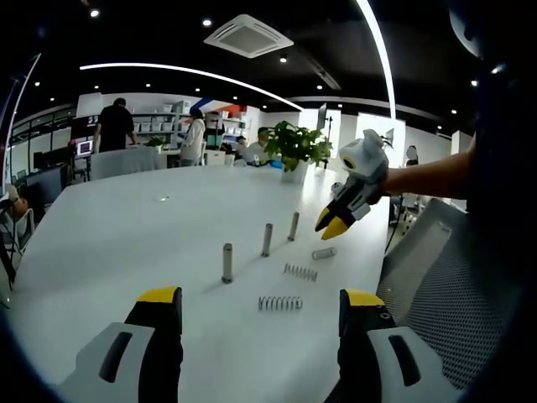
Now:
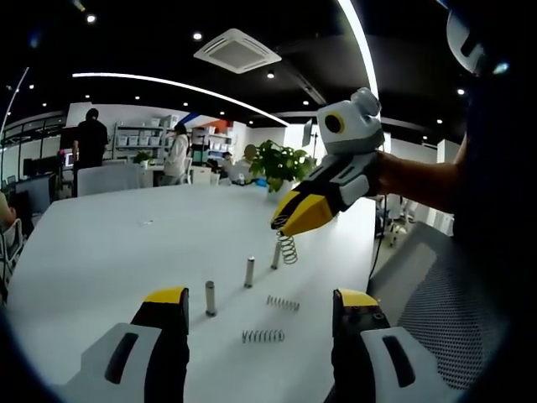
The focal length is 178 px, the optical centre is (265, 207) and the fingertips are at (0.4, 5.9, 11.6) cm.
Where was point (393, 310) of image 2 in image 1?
[407, 288]
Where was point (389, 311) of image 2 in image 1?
[403, 291]
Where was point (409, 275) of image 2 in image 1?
[424, 254]
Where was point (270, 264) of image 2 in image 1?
[287, 235]
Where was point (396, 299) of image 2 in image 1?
[411, 276]
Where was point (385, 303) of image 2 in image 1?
[400, 282]
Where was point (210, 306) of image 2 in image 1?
[226, 272]
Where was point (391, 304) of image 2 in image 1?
[406, 282]
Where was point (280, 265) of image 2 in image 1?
[297, 237]
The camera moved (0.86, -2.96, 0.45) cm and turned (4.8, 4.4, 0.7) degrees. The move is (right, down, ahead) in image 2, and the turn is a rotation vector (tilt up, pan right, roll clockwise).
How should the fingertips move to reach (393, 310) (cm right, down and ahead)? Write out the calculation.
Match in image 1: (407, 288)
Lens distortion: too large to triangulate
Estimated depth ≈ 18.5 cm
Right of the camera ≈ 19.7 cm
Down from the camera ≈ 15.8 cm
From the fingertips = (right, down, depth) - fingertips = (19.7, 15.8, 18.5) - (0.4, 5.9, 11.6) = (19.3, 9.9, 6.9) cm
Is that point where the fingertips would close? no
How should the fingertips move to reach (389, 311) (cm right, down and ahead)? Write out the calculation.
Match in image 1: (403, 291)
Lens distortion: too large to triangulate
Estimated depth ≈ 18.9 cm
Right of the camera ≈ 19.4 cm
Down from the camera ≈ 16.3 cm
From the fingertips = (right, down, depth) - fingertips = (19.4, 16.3, 18.9) - (0.4, 5.9, 11.6) = (19.0, 10.4, 7.3) cm
Is that point where the fingertips would close? no
